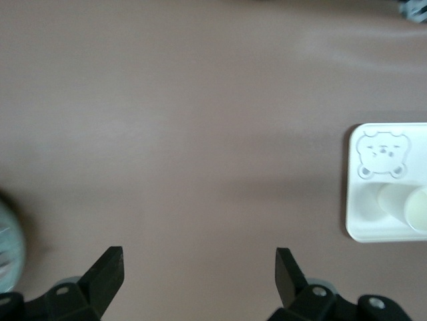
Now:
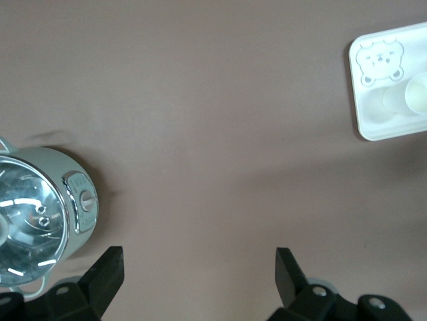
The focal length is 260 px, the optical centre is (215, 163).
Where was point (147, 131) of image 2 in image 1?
[100, 183]
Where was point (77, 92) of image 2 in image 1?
[22, 122]
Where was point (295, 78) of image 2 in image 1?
[284, 154]
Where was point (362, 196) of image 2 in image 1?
hidden
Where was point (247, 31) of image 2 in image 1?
[239, 91]
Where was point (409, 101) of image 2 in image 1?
[408, 215]
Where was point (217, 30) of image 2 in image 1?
[204, 82]
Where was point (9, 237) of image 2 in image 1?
out of view
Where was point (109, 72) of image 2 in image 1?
[67, 106]
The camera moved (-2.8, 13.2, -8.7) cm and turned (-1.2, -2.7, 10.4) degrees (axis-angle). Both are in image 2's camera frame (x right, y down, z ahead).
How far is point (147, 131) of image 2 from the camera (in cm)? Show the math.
Match in image 1: (100, 183)
Lens distortion: small
Corrected for the turn = (100, 183) rotated by (1.2, 2.7, -10.4) degrees = (119, 196)
Disparity in y = 196 - 131 = 65 px
Pixels from centre = 196 - 163 = 33 px
Depth = (focal length * move down - pixels from centre * move ahead) / disparity = (260 * 13.2 - 33 * (-8.7)) / 65 = (3432 - (-287.1)) / 65 = 3719.1 / 65 = 57.2 cm
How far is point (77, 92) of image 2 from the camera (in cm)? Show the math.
Match in image 1: (22, 122)
Lens distortion: small
Corrected for the turn = (22, 122) rotated by (1.2, 2.7, -10.4) degrees = (35, 151)
Disparity in y = 151 - 92 = 59 px
Pixels from centre = 151 - 163 = -12 px
Depth = (focal length * move down - pixels from centre * move ahead) / disparity = (260 * 13.2 - (-12) * (-8.7)) / 59 = (3432 - 104.4) / 59 = 3327.6 / 59 = 56.4 cm
